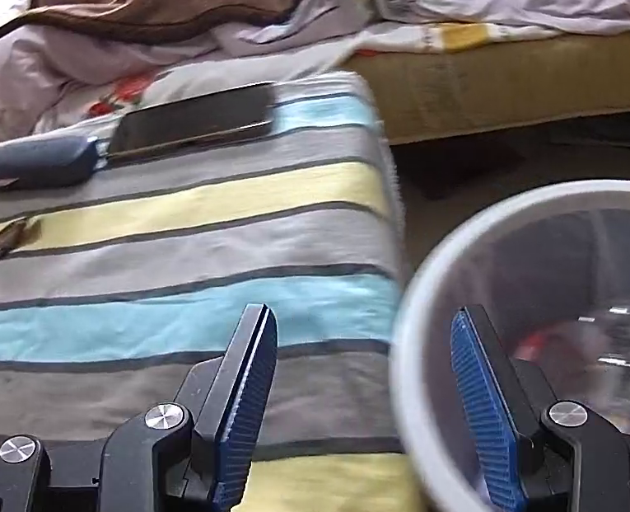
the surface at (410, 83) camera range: 78.1 centimeters
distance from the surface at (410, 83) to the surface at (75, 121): 59.1 centimeters
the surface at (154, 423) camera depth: 8.2 centimeters
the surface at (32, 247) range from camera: 35.1 centimeters
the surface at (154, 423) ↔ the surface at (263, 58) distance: 80.5 centimeters
